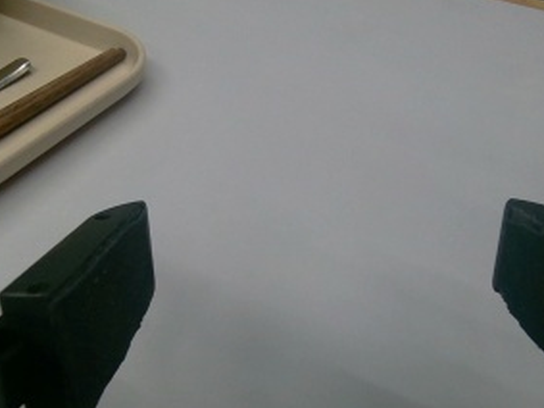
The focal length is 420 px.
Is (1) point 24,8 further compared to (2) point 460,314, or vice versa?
(1) point 24,8

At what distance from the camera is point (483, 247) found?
0.520ft

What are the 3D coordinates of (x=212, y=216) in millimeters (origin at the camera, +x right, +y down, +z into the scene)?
(-22, 5, 159)

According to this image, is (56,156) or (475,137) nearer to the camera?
(56,156)

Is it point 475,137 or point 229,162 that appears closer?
point 229,162

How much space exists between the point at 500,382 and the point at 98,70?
21.2cm

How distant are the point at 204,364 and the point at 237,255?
0.04 meters

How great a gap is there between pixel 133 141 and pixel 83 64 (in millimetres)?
55

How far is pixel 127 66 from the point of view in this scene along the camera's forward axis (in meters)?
0.21

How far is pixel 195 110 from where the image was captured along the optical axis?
7.89 inches

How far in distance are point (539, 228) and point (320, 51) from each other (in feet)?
0.65

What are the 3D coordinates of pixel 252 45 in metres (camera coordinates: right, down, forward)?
(-0.011, -0.095, 0.248)

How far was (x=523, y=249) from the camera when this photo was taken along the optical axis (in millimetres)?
82

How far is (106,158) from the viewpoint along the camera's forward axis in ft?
0.58

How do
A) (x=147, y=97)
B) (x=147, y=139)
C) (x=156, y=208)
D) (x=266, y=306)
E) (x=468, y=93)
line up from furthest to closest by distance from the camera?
1. (x=468, y=93)
2. (x=147, y=97)
3. (x=147, y=139)
4. (x=156, y=208)
5. (x=266, y=306)

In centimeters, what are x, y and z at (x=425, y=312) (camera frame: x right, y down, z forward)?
(5.1, 3.6, 13.8)

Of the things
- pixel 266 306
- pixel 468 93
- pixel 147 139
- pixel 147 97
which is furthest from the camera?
pixel 468 93

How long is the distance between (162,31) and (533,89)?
0.23 metres

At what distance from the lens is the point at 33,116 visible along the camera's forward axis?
184mm

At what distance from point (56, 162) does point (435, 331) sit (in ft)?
0.51

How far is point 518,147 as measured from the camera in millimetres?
203

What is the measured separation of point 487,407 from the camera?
120 millimetres

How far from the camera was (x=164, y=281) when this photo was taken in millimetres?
139
